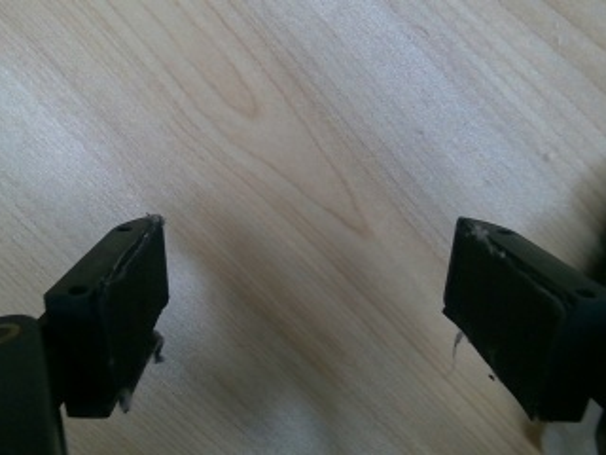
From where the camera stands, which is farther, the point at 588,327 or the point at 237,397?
the point at 237,397

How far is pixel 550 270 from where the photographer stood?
0.075 meters

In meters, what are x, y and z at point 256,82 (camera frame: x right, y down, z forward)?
(-0.014, -0.043, 0.122)

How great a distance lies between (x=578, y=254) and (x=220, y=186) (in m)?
0.115

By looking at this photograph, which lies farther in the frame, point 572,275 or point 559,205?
point 559,205

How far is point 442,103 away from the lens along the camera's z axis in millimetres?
127

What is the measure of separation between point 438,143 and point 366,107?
25 millimetres

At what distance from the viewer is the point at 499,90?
128 mm

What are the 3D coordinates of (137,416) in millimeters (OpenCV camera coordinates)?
(-55, 62, 132)

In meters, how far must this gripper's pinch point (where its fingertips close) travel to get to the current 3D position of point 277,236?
0.018

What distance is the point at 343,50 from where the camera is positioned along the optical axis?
123 millimetres

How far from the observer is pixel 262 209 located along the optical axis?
0.127 meters

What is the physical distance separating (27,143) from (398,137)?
0.112 metres

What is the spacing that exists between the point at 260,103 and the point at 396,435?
0.383ft

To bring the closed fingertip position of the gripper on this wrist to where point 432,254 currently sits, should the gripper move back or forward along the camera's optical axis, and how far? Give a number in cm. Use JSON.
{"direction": "forward", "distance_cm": 2.1}

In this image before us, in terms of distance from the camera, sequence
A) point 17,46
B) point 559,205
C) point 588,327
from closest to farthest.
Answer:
point 588,327, point 17,46, point 559,205

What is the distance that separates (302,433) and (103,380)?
8.9cm

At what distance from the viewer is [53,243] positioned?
0.401 ft

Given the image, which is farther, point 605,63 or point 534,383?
point 605,63

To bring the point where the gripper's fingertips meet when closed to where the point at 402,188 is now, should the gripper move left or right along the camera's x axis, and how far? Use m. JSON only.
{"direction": "right", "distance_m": 0.030}

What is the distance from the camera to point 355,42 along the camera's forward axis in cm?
12.3

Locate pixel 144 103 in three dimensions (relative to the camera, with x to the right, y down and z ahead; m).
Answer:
(-0.047, -0.037, 0.119)

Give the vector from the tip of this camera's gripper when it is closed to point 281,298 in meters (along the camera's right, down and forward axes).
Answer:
(-0.007, 0.016, 0.018)

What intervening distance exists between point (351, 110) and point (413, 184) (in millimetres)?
30

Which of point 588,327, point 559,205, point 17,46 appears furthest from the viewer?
point 559,205

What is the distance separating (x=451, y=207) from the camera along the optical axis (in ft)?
0.432

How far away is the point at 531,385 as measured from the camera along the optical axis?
75 millimetres
